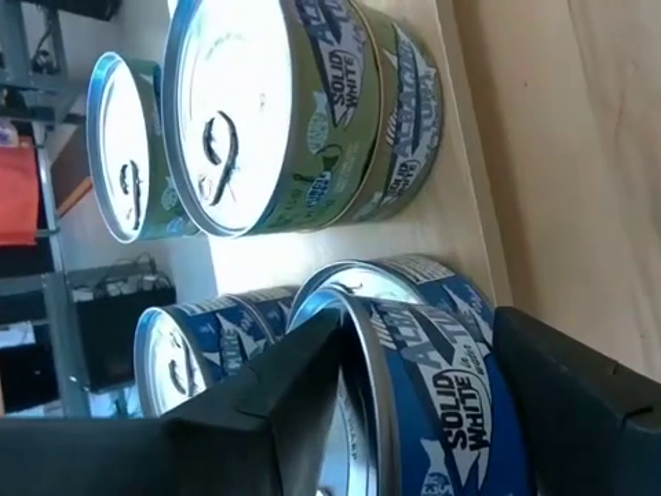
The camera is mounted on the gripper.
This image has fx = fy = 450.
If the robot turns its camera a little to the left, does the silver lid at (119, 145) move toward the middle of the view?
Yes

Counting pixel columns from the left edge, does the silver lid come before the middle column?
Yes

